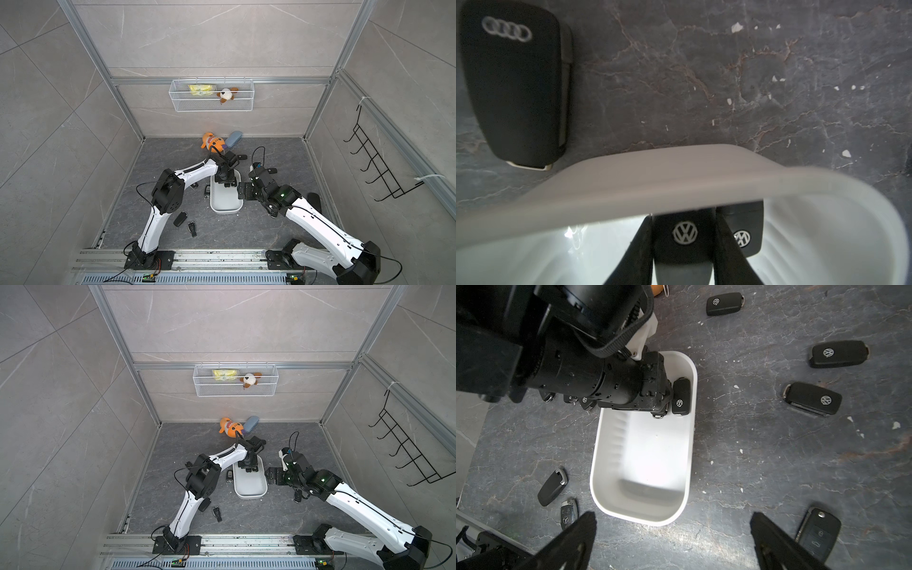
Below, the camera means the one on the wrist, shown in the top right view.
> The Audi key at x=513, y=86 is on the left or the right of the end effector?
The answer is left.
